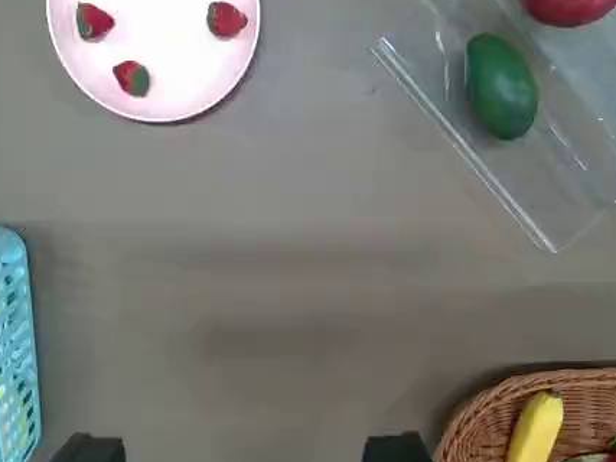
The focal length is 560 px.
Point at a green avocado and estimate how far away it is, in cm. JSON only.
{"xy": [502, 93], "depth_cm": 48.5}
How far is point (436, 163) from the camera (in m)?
0.581
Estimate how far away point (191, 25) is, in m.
0.537
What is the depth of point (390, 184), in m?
0.585
